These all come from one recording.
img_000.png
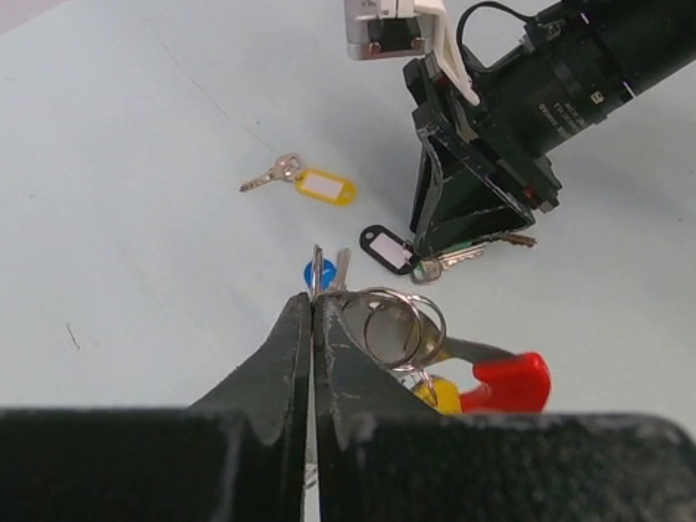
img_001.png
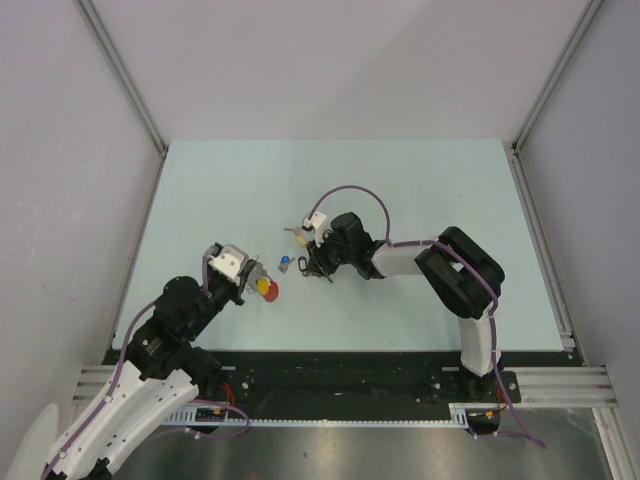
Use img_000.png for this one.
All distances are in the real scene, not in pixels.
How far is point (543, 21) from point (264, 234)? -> Roughly 23.1 centimetres.
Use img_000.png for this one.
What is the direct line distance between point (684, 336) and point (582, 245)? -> approx 7.9 centimetres
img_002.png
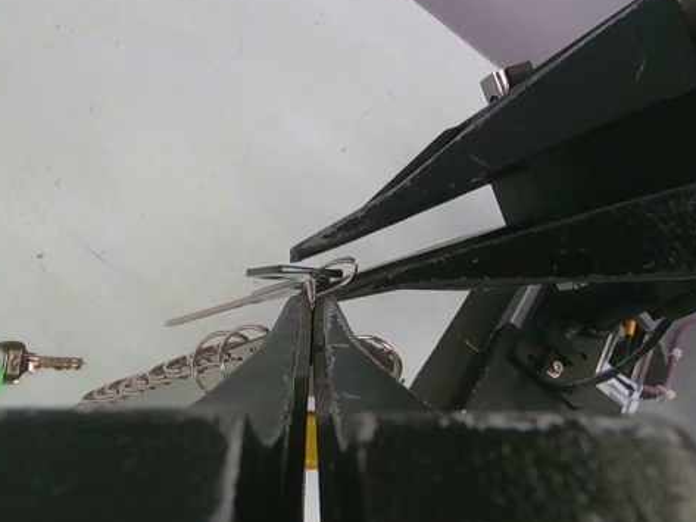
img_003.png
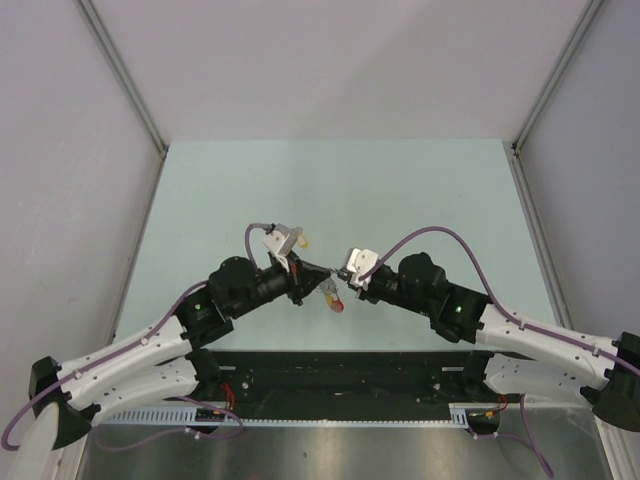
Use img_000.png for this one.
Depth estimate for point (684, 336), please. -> Maybe 35.0 centimetres.
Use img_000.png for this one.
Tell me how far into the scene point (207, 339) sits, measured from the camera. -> The depth is 38.5 centimetres.
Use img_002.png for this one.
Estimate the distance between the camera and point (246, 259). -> Approximately 42.5 centimetres.
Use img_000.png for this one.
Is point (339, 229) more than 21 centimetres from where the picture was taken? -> yes
